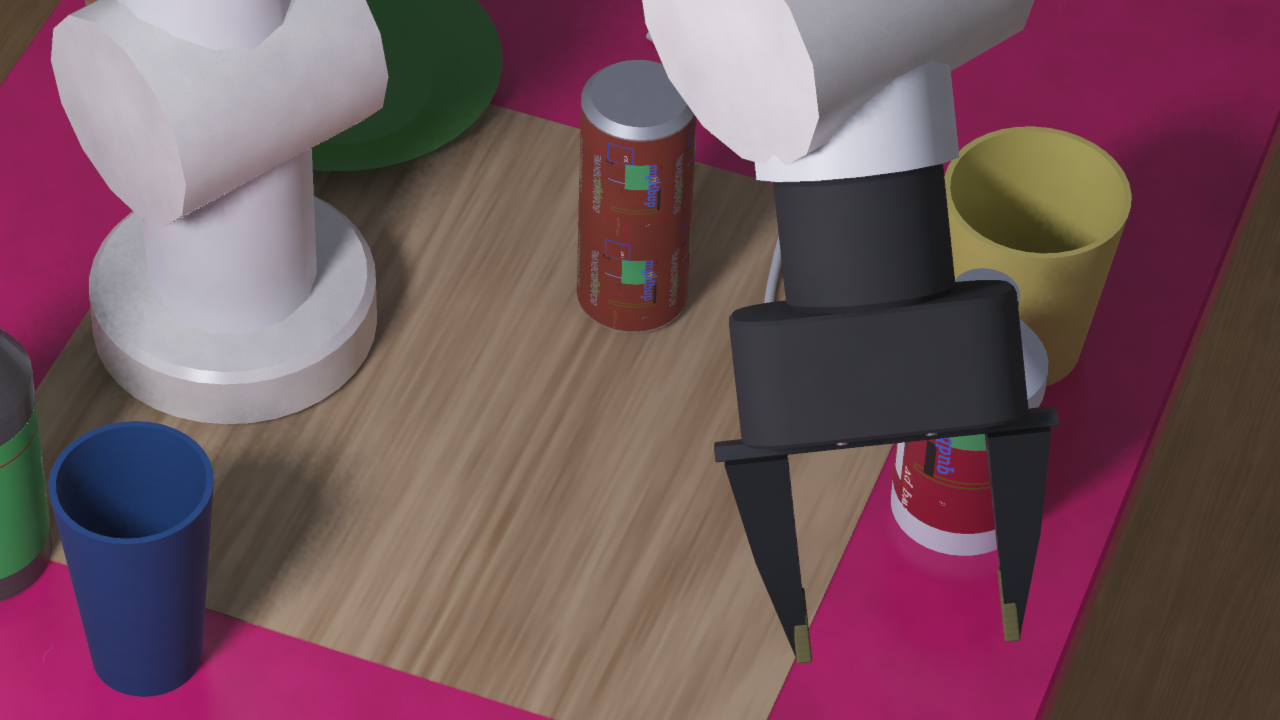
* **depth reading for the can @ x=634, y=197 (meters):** 1.92
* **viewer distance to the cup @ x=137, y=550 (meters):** 1.75
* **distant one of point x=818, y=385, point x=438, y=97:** point x=438, y=97
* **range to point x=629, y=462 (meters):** 1.93
